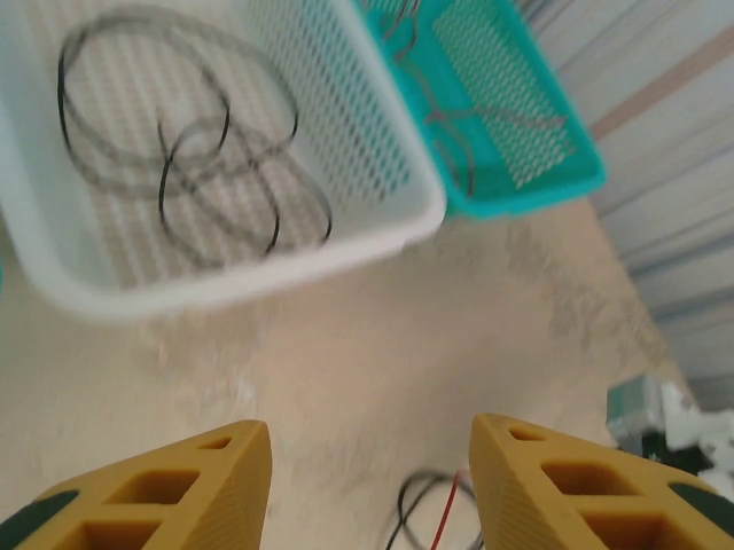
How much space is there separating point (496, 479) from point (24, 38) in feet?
1.369

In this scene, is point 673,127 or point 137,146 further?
point 673,127

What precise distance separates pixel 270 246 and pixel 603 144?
0.588 meters

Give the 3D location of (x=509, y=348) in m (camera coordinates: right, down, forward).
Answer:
(0.154, 0.080, 0.465)

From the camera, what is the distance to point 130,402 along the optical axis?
0.280 meters

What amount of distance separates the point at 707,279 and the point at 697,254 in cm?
3.6

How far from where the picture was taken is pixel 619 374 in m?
0.543

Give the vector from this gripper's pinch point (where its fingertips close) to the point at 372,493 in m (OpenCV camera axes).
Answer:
(0.007, 0.133, 0.242)

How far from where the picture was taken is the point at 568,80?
2.338 ft

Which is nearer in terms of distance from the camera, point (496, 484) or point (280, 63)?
point (496, 484)

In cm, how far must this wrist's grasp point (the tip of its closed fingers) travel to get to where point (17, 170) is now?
20.8

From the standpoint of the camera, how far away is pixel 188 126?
36.6 cm

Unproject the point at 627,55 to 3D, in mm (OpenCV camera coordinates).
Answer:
(384, -314, 640)

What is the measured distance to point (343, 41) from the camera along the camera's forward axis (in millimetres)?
370

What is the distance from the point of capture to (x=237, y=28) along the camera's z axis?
0.432m

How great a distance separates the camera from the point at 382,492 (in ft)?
1.115

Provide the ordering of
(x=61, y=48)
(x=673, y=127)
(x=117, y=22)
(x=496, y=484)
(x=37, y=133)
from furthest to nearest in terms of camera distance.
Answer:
(x=673, y=127), (x=117, y=22), (x=61, y=48), (x=37, y=133), (x=496, y=484)

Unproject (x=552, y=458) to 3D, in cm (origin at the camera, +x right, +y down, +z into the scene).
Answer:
(3.0, 3.0, 7.1)

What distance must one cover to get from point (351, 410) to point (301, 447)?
0.050 meters

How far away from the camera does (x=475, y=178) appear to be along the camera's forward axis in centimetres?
53.5

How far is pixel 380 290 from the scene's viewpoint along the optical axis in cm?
41.0

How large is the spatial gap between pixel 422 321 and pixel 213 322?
7.51 inches

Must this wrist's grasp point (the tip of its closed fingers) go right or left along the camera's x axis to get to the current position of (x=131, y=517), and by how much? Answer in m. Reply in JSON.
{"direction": "left", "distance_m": 0.032}

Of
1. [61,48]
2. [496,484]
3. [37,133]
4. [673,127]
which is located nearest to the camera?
[496,484]

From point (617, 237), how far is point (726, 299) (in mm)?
165

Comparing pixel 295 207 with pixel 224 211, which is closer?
pixel 224 211

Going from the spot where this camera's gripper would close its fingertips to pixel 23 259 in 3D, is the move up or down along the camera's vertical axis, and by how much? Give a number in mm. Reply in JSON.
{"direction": "up", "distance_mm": 40}
